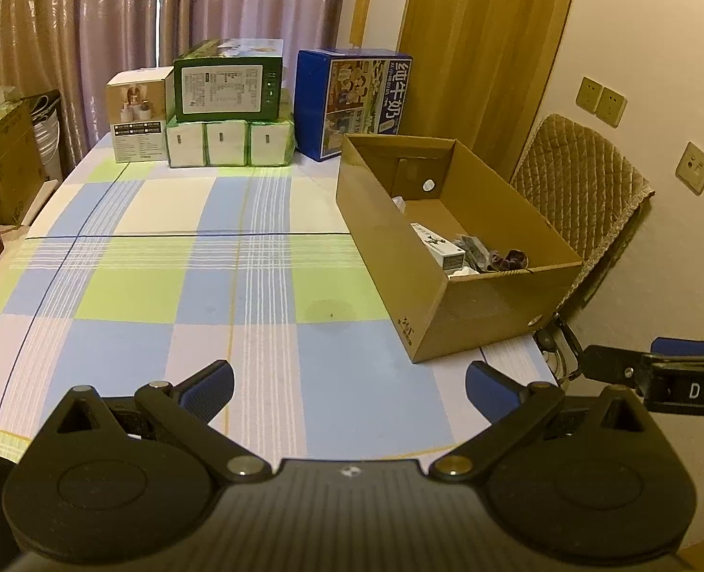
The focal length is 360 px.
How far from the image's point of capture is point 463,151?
561 millimetres

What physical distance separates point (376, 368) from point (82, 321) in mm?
367

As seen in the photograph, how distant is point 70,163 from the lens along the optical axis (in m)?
1.31

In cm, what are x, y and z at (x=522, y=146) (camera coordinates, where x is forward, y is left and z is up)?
(100.7, -56.0, 45.3)

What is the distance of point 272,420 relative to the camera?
32.0 centimetres

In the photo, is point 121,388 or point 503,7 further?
point 503,7

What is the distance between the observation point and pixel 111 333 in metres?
0.35

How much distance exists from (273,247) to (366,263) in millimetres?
136

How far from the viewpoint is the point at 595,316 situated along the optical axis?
79.8 cm

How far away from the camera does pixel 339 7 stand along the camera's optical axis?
1.20 metres

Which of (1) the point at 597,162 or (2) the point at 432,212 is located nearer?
(2) the point at 432,212

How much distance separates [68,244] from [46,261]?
0.05 m

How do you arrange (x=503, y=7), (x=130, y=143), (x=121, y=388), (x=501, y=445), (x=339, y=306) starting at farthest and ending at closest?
(x=503, y=7), (x=130, y=143), (x=339, y=306), (x=121, y=388), (x=501, y=445)

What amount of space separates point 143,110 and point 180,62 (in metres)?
0.14

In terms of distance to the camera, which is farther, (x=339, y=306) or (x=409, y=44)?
(x=409, y=44)

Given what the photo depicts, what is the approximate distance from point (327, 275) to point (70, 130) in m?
1.69

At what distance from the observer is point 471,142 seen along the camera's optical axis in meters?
0.97

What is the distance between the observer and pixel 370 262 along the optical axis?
477mm

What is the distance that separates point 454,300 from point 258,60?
51.7 cm

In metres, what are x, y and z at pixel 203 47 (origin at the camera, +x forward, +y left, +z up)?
(0.562, 0.305, 0.486)

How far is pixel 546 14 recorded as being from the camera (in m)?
0.67

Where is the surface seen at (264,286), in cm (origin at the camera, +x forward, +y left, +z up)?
(44.6, 11.1, -0.1)

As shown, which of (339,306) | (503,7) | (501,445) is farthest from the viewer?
(503,7)
